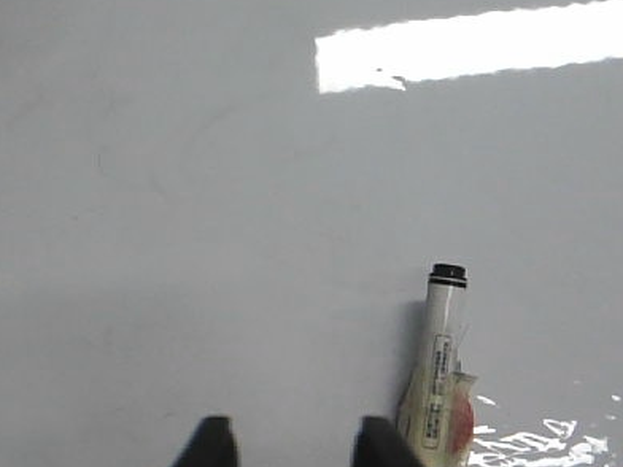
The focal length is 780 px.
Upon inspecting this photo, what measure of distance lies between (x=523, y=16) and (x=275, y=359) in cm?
19.2

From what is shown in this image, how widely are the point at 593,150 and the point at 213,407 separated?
0.660ft

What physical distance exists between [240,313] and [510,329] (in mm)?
116

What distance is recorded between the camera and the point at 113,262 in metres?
0.338

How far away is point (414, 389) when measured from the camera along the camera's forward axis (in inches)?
12.32

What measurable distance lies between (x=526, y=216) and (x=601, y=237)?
0.110 ft

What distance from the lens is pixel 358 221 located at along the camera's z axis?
0.345 metres

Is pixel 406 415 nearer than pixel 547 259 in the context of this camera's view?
Yes

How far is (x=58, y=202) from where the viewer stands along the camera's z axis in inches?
13.47

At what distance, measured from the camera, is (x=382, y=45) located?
36.0cm

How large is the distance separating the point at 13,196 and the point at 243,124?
0.106 meters

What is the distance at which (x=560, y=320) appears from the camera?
13.38 inches

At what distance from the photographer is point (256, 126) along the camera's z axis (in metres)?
0.352

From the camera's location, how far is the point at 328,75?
0.357 metres

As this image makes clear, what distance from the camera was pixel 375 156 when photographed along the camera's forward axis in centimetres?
35.1

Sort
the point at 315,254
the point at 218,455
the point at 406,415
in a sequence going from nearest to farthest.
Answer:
the point at 218,455
the point at 406,415
the point at 315,254

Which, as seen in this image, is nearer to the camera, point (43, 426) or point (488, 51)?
point (43, 426)

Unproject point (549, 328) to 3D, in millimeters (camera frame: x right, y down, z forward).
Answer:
(102, 41, 339)

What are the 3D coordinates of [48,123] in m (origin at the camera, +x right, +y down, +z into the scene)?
(-0.117, -0.049, 0.349)

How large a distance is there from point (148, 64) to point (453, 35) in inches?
5.48

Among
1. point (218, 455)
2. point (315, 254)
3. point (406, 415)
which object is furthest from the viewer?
point (315, 254)

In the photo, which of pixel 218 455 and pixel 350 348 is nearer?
pixel 218 455

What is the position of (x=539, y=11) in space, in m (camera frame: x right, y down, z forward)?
(0.104, -0.101, 0.364)
